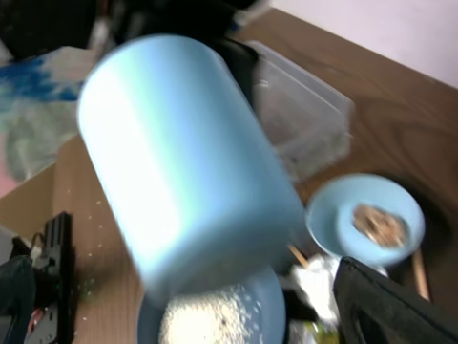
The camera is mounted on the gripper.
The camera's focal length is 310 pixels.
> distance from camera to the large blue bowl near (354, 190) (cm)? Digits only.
40
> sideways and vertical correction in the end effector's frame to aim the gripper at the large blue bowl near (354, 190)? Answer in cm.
right: 21, down: 12
